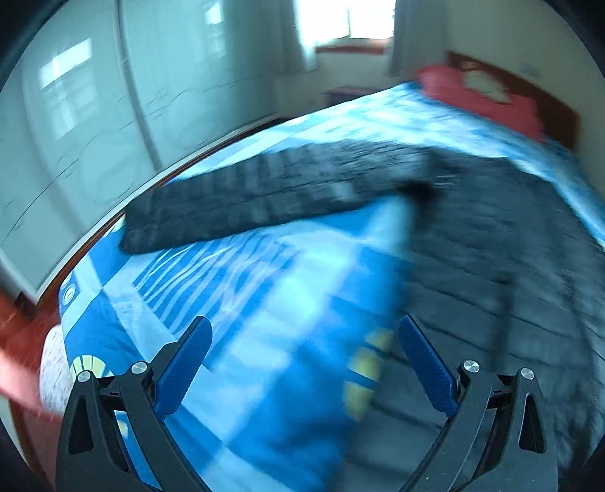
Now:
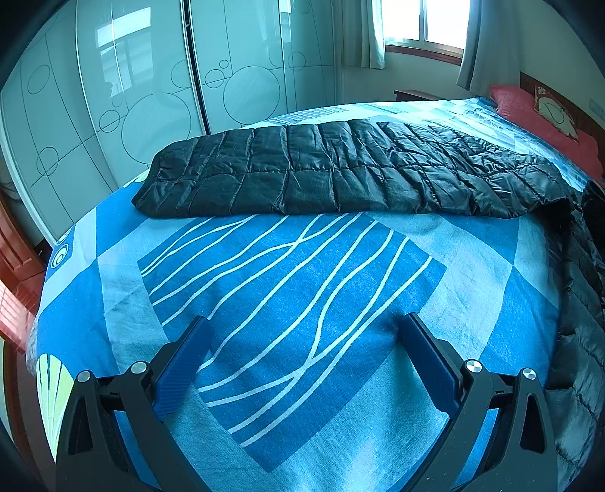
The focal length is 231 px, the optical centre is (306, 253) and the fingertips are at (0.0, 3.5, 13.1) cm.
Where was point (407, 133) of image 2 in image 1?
[297, 157]
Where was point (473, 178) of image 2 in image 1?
[338, 185]
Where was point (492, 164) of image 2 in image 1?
[364, 166]
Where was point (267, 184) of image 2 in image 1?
[200, 222]
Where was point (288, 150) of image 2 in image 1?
[210, 194]
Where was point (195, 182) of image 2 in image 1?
[157, 227]
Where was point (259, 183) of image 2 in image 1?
[195, 222]
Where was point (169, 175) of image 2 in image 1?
[139, 224]
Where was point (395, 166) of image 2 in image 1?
[281, 190]
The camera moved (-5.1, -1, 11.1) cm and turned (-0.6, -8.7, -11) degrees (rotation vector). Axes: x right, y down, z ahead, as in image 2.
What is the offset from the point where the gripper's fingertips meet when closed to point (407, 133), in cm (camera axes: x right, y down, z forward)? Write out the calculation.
Same point in image 1: (297, 157)
Lens distortion: too large to triangulate
Depth ≈ 23.3 cm
Right of the camera ≈ 12.2 cm
Down from the camera ≈ -14.5 cm
From the fingertips = (right, down, depth) - fingertips = (12.2, -14.5, 23.3) - (0.0, 3.5, 13.1) = (12.2, -18.0, 10.2) cm
Would closing now pinch that exact spot? no
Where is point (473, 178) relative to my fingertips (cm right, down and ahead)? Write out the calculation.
Same point in image 1: (338, 185)
Lens distortion: too large to triangulate
Depth ≈ 16.4 cm
Right of the camera ≈ 15.4 cm
Down from the camera ≈ -6.9 cm
From the fingertips = (right, down, depth) - fingertips = (15.4, -6.9, 16.4) - (0.0, 3.5, 13.1) = (15.4, -10.4, 3.3) cm
Would closing now pinch that exact spot? no
